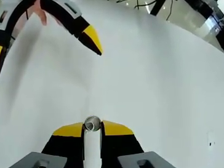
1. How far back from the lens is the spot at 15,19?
12.3 cm
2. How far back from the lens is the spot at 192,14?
303.1 cm
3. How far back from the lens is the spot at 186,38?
48.2 cm
